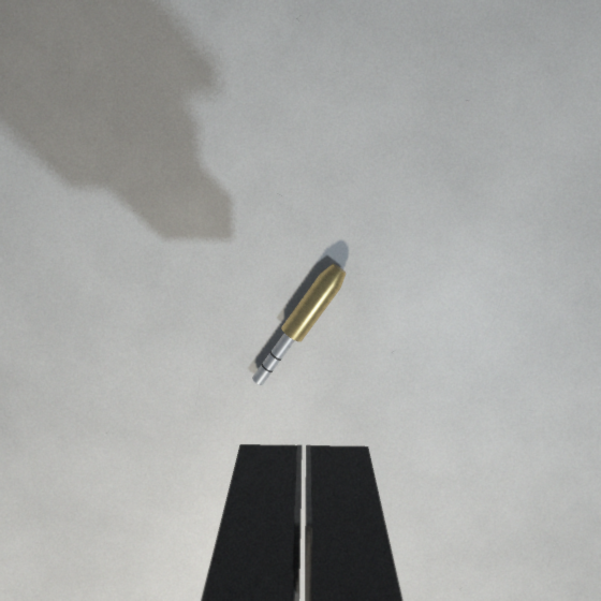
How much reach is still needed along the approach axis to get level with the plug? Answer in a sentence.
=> Only counting the approach direction, the plug is forward of the fingertip plane by 0.107 m.
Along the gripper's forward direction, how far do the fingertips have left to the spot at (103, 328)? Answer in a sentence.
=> The axial distance from the jaws to the spot at (103, 328) is 0.119 m.
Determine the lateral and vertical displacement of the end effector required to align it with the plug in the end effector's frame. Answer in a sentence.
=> In the plane perpendicular to the gripper's axis, the tool must move to align with the plug by 0.001 m left and 0.008 m up.
